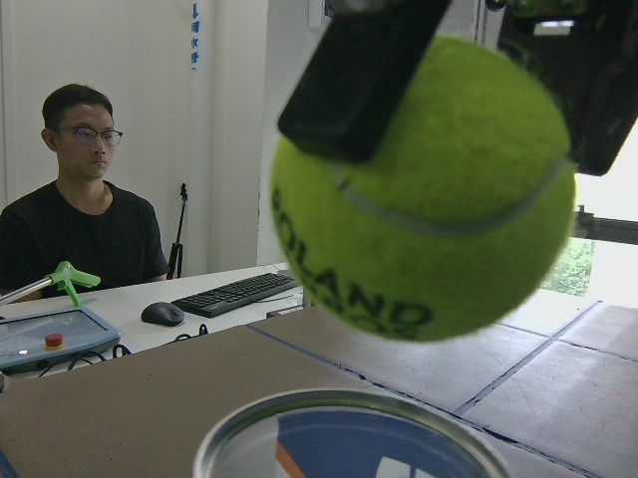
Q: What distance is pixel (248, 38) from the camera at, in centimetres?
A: About 234.7 cm from the camera.
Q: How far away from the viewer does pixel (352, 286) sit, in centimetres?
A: Roughly 9.3 cm.
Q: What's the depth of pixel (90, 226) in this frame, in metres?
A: 1.358 m.
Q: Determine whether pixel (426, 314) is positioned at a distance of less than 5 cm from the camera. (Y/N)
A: N
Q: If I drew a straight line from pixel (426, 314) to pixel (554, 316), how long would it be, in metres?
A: That's roughly 1.024 m.
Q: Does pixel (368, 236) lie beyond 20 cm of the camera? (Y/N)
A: N
